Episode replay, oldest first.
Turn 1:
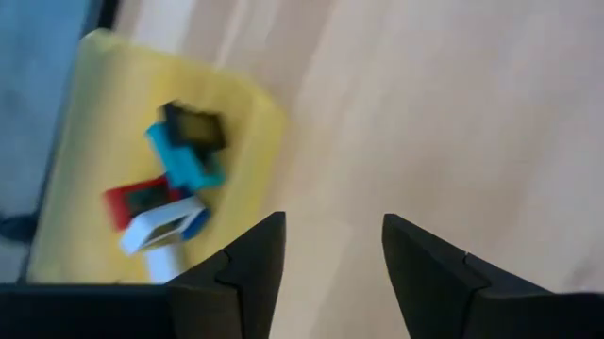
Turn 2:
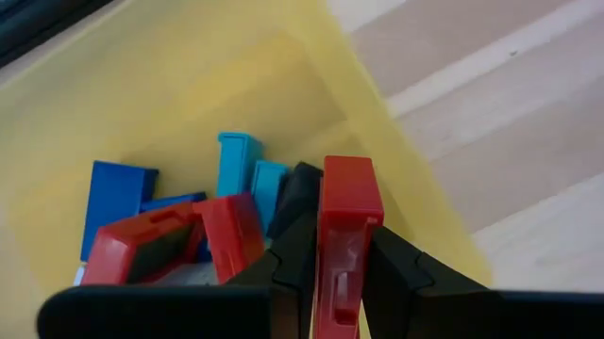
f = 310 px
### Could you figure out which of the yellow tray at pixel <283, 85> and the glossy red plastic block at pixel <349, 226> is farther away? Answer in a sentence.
Looking at the yellow tray at pixel <283, 85> and the glossy red plastic block at pixel <349, 226>, the one further back is the yellow tray.

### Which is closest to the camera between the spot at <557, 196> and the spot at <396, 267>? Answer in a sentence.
Of the spot at <396, 267> and the spot at <557, 196>, the one nearer the lens is the spot at <396, 267>.

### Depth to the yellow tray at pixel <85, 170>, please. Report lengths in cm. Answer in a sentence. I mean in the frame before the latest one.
The range from the camera to the yellow tray at pixel <85, 170> is 30.7cm.

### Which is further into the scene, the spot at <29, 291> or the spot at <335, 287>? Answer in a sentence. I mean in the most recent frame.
Of the spot at <29, 291> and the spot at <335, 287>, the one with the larger depth is the spot at <29, 291>.

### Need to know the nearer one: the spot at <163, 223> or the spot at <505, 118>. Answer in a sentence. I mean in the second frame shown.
In the depth comparison of the spot at <163, 223> and the spot at <505, 118>, the closer one is the spot at <163, 223>.

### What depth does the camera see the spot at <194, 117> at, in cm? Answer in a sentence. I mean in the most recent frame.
Seen from the camera, the spot at <194, 117> lies at a depth of 19.7cm.

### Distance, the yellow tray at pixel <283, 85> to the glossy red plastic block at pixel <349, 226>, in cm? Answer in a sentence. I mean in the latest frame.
The glossy red plastic block at pixel <349, 226> lies at a distance from the yellow tray at pixel <283, 85> of about 13.4cm.

